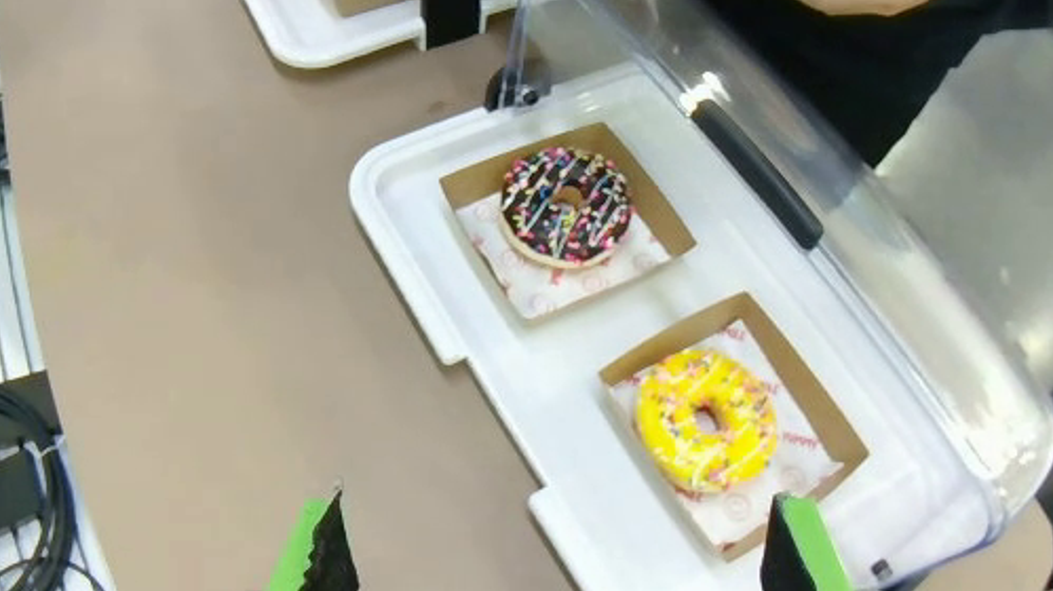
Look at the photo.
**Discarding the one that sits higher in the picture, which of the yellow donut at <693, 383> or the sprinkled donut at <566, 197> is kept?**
the yellow donut

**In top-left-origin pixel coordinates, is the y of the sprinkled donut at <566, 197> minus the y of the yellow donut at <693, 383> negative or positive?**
negative

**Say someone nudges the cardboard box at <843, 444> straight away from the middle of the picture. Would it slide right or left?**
right

